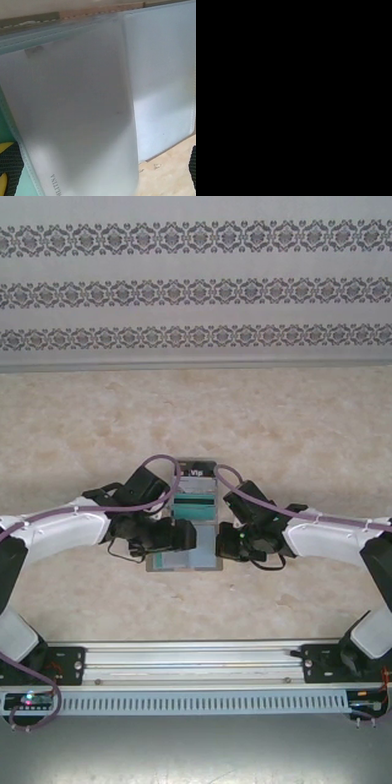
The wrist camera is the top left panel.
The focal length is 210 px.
How far should the end effector advance along its axis to be level with the frosted sleeve at (66, 119)? Use a full sentence. The approach-axis offset between the TCP and the frosted sleeve at (66, 119) is 0.9 centimeters.
The gripper must shift which way to line up with the frosted sleeve at (66, 119), left or right? Use a full sentence. Relative to my fingers, the frosted sleeve at (66, 119) is on my left.
